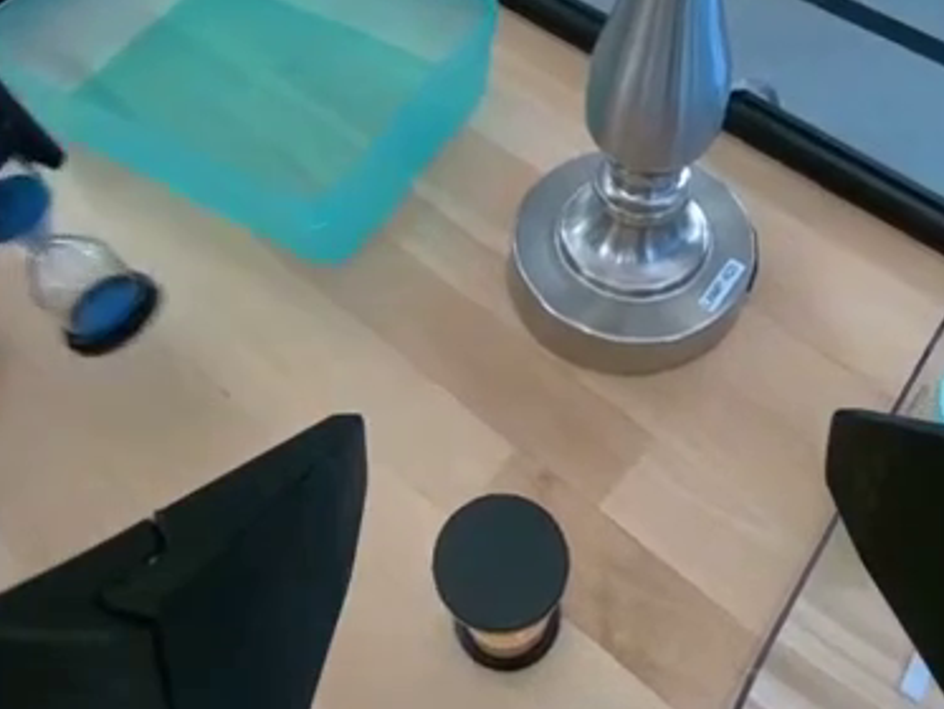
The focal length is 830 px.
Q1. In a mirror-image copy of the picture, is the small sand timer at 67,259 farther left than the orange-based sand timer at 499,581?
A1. No

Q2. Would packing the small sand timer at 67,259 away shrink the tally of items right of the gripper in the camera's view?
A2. No

